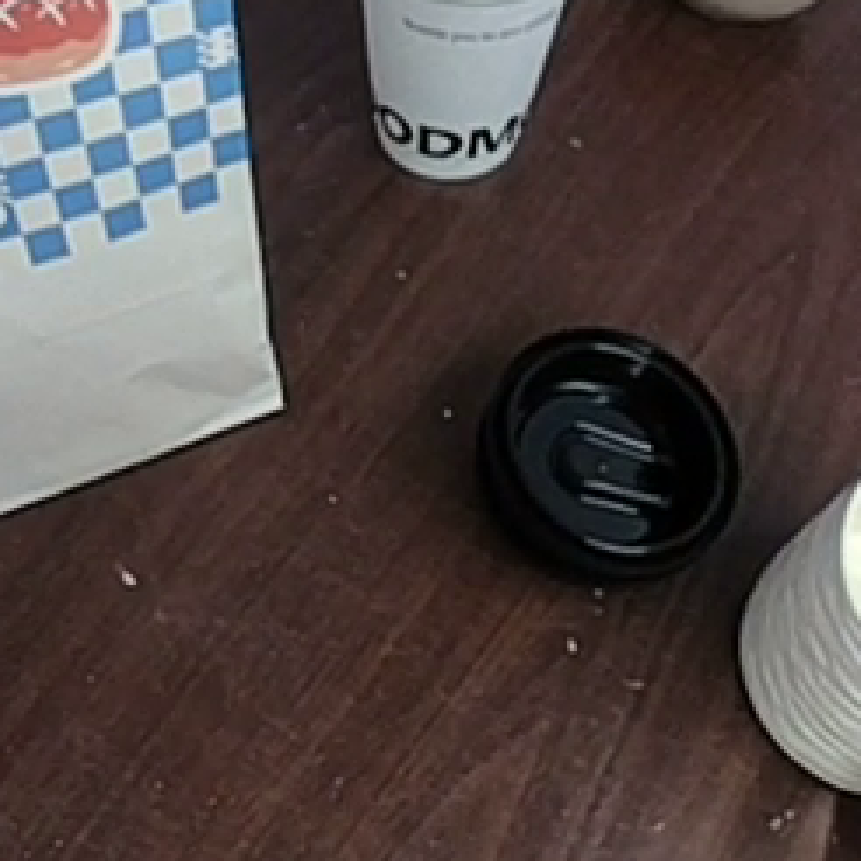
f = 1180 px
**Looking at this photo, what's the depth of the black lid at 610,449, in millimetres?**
407 mm.

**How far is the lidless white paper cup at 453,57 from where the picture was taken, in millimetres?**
417 mm.

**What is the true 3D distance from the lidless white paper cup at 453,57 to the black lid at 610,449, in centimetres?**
15.5 cm.

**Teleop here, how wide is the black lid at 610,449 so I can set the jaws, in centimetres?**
9.0 cm.

